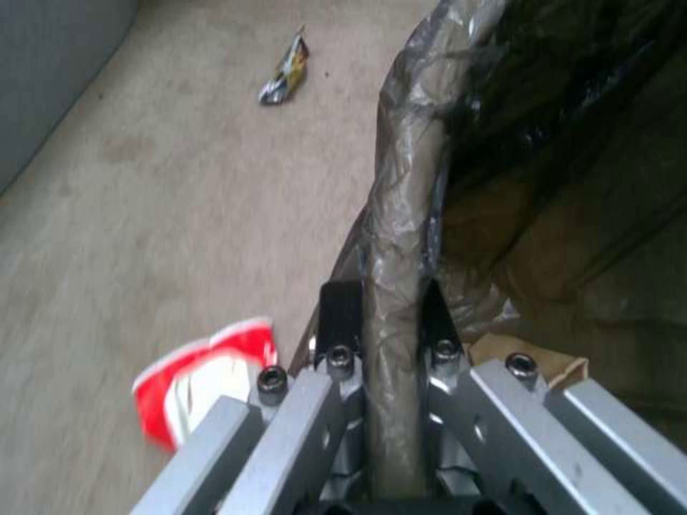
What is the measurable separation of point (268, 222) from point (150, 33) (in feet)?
1.94

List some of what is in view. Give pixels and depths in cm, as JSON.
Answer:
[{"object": "crushed red-and-white cup", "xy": [203, 380], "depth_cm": 37.9}]

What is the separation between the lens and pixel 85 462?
36.9cm

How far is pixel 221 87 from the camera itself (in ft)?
2.51

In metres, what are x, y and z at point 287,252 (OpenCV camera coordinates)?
(-0.086, -0.009, 0.532)

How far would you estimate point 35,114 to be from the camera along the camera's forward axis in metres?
0.61

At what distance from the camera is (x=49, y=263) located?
0.50 metres

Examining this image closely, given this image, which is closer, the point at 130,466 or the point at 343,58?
the point at 130,466

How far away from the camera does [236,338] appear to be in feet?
1.42

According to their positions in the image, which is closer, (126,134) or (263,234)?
(263,234)

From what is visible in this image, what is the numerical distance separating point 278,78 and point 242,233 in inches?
13.31

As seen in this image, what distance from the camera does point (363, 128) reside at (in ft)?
2.33

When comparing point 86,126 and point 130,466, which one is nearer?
point 130,466

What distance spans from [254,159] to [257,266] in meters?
0.20

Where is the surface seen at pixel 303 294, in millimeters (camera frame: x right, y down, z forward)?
(-57, 36, 494)

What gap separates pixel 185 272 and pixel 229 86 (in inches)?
15.59

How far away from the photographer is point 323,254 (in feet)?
1.74

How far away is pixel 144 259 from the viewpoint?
1.677ft
